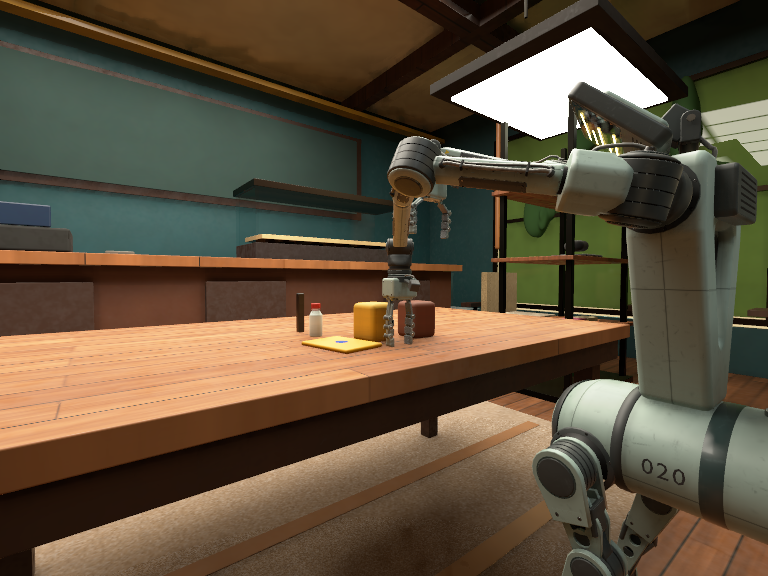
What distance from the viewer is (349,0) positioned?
11.616 feet

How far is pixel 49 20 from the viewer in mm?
3331

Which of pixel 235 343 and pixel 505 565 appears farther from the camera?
pixel 505 565

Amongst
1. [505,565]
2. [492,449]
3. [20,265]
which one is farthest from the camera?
[20,265]

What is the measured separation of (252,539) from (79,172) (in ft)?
13.295

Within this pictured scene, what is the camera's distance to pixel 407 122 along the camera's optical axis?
6.335 metres

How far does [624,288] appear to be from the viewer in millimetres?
3288

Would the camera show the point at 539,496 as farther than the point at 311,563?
Yes

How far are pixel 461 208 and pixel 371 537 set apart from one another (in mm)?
5553

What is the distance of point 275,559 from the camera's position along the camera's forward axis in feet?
3.931

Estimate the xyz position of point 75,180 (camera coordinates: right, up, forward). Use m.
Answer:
(-3.069, 1.069, 3.719)

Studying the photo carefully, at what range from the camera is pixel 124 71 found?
397.2 centimetres

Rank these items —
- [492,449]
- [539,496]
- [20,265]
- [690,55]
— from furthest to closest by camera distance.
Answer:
1. [690,55]
2. [20,265]
3. [492,449]
4. [539,496]

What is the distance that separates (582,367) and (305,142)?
4.849m

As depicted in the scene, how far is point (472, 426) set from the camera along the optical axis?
2269mm

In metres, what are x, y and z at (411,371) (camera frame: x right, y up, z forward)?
(0.056, -0.169, 0.759)

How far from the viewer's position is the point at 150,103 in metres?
4.047

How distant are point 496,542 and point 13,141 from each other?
15.918 ft

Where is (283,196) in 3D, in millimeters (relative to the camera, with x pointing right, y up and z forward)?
(-974, 887, 3622)

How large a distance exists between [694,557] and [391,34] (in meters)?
4.679

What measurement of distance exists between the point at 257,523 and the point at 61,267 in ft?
7.539

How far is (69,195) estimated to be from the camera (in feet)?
12.218

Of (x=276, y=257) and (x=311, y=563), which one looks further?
(x=276, y=257)
